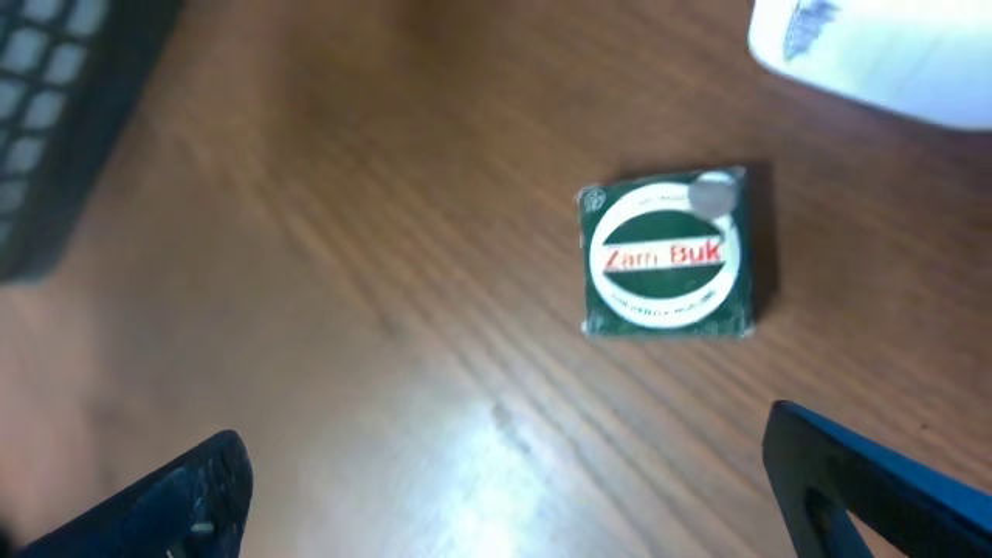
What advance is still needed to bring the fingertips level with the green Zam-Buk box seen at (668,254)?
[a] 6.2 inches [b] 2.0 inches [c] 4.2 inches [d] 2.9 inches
[c]
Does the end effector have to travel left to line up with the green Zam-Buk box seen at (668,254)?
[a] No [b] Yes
[a]
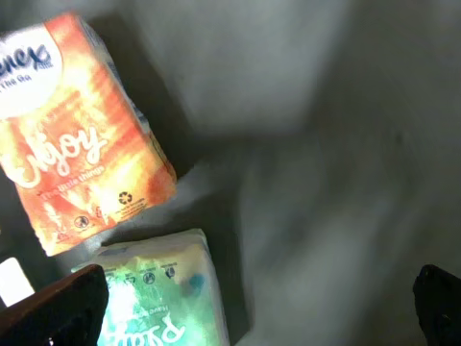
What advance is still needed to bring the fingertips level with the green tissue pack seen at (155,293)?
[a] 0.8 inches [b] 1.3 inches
[a]
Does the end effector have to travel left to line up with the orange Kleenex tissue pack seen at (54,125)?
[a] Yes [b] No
[a]
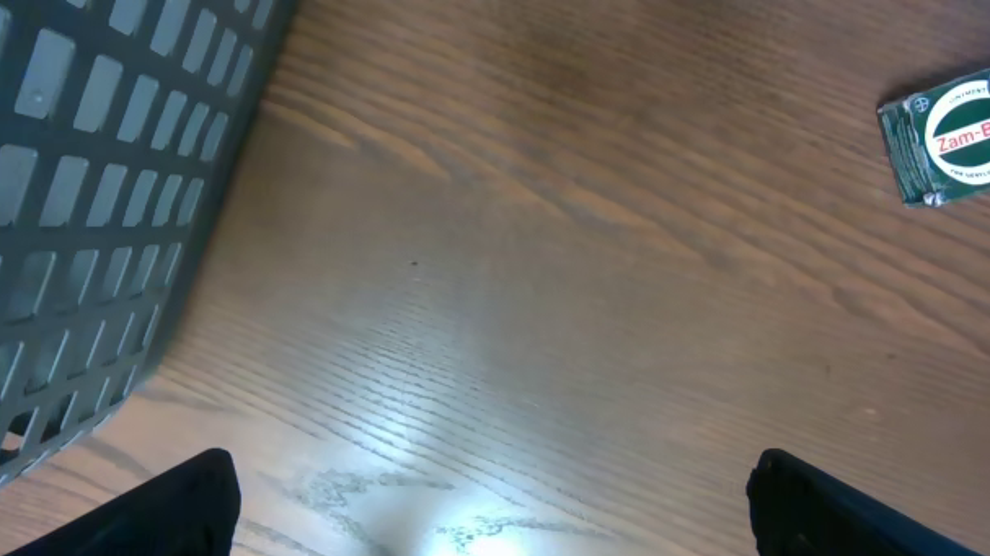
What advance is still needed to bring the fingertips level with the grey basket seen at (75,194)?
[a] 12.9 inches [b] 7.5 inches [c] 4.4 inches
[c]
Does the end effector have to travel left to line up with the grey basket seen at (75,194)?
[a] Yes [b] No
[a]
